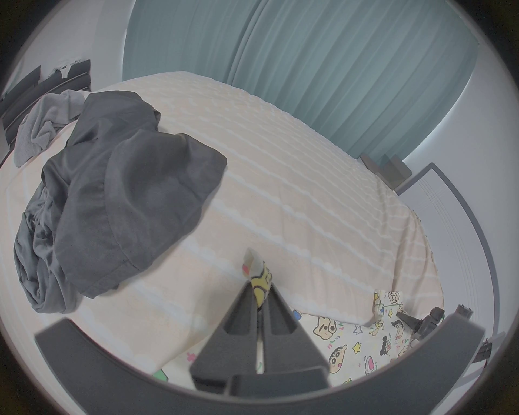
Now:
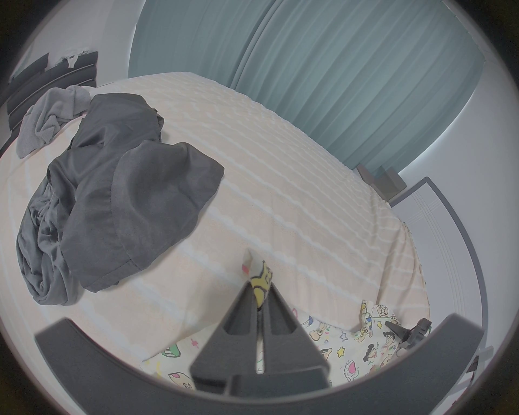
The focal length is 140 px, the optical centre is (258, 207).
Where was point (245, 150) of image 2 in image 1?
[247, 141]
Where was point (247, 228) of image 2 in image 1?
[256, 221]
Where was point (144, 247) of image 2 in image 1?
[142, 245]
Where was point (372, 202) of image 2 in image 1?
[379, 190]
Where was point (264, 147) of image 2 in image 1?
[266, 138]
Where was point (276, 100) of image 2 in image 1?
[274, 93]
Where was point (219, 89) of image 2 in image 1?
[216, 85]
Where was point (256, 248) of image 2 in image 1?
[267, 241]
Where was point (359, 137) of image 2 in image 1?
[361, 126]
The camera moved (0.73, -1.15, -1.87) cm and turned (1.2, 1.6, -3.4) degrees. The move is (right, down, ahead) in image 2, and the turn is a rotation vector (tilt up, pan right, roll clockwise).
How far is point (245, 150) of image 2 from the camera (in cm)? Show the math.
Same point in image 1: (247, 141)
Lens distortion: small
Corrected for the turn = (247, 141) rotated by (-1.2, -1.6, 3.4) degrees = (247, 144)
Shift in y = 144 - 150 = -6 px, too small to triangulate
Depth by eye: about 39.3 cm
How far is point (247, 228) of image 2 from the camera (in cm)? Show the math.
Same point in image 1: (256, 221)
Lens distortion: small
Corrected for the turn = (256, 221) rotated by (-1.2, -1.6, 3.4) degrees = (251, 224)
Shift in x = 251 - 247 = 4 px, too small to triangulate
Depth by eye: about 25.0 cm
